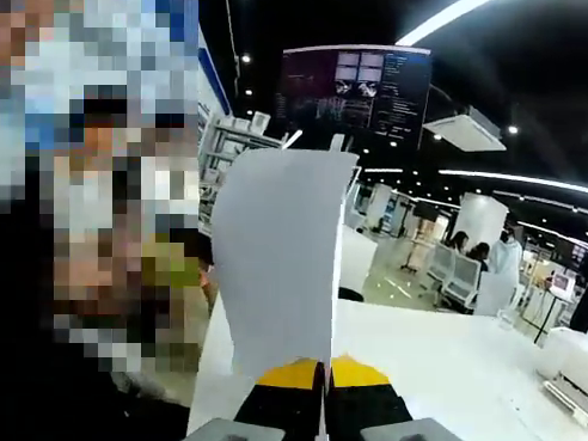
distance from camera to the spot at pixel [515, 242] (meters) = 2.05
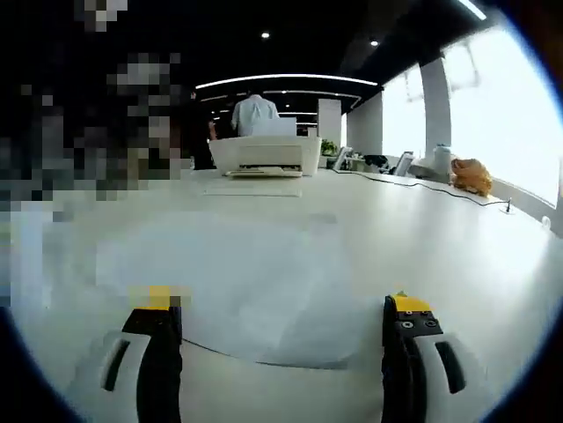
distance from camera to the loose white sheet near [264, 282] (meters) = 0.14
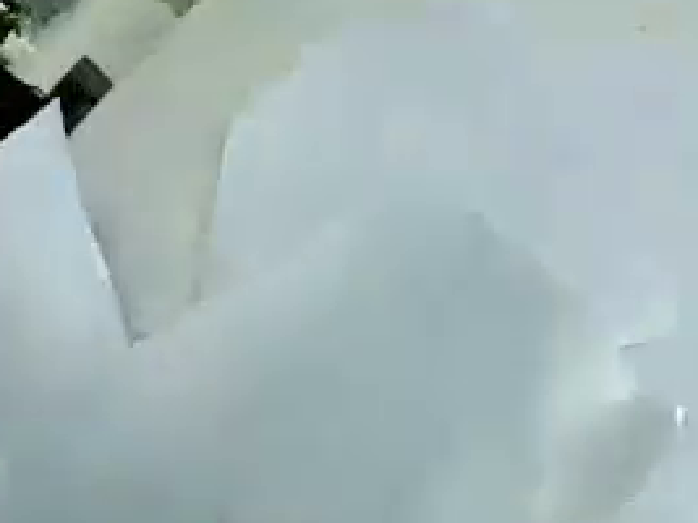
distance from camera to the sheet near [427, 349] (meters) = 0.19
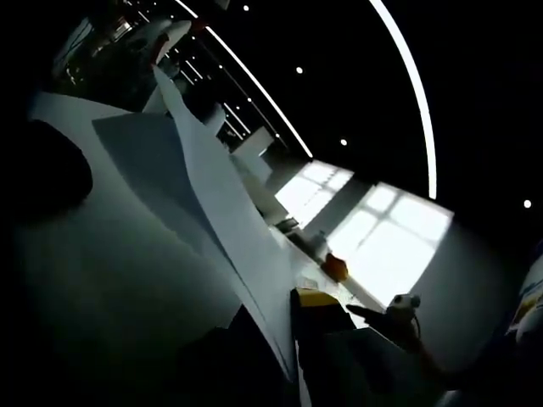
distance from camera to the spot at pixel [426, 227] (meters) = 2.07
